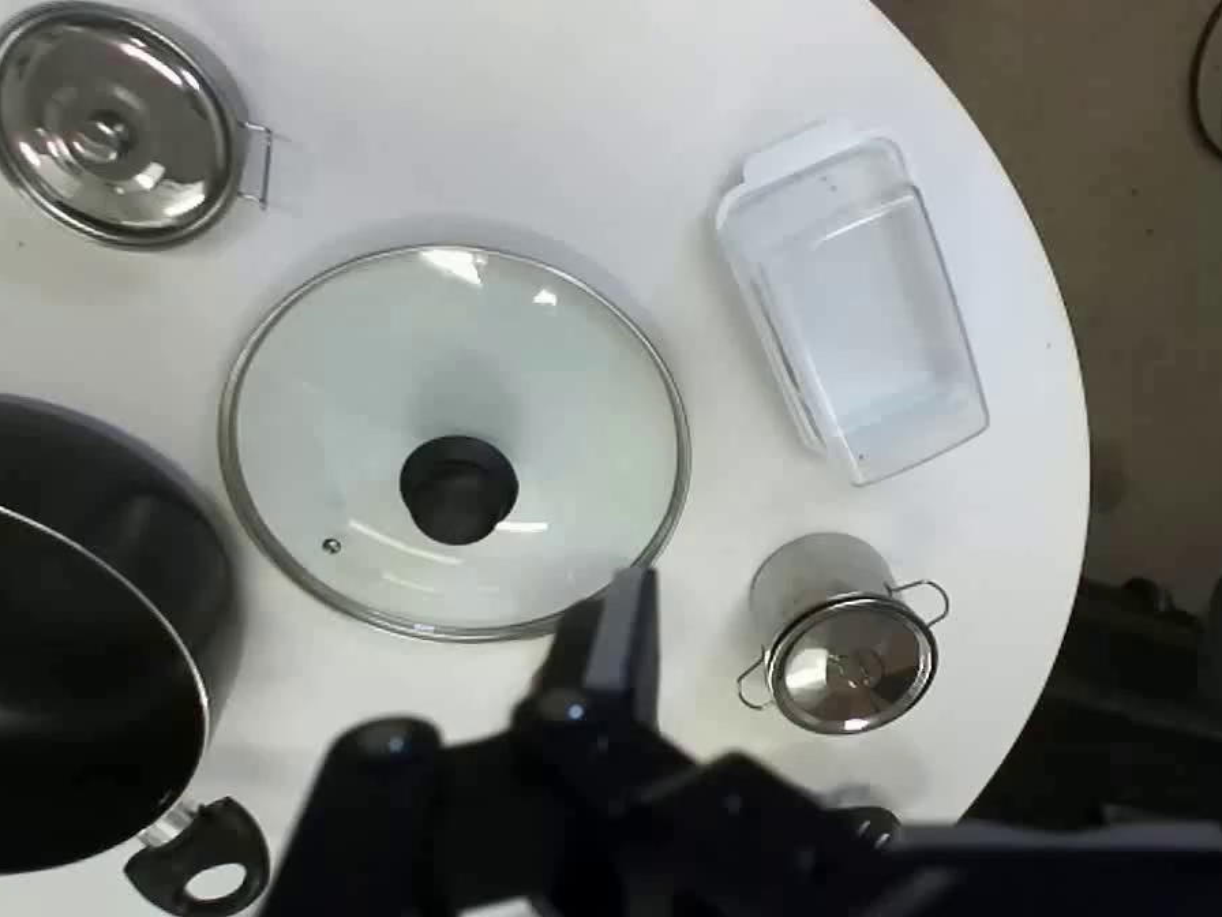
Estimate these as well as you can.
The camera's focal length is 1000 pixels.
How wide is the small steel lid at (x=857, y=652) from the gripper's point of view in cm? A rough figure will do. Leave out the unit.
9
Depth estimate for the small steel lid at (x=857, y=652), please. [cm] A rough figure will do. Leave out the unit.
53
